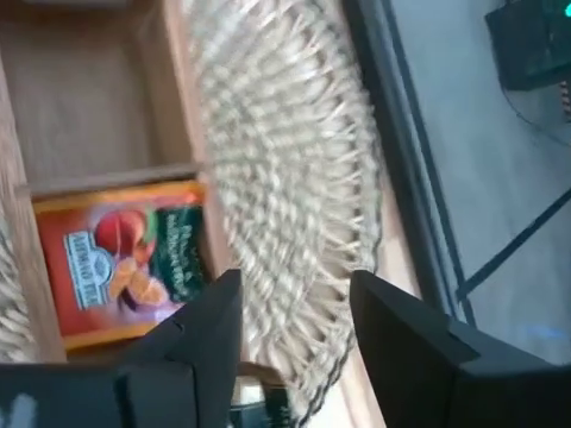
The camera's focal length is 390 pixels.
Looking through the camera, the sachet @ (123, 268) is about 145 mm away.
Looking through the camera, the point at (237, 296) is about 90 mm away.
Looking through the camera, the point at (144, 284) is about 149 mm away.
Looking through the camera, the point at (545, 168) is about 2518 mm away.
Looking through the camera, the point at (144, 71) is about 178 mm away.
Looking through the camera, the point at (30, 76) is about 163 mm away.
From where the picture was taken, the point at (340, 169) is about 288 mm away.
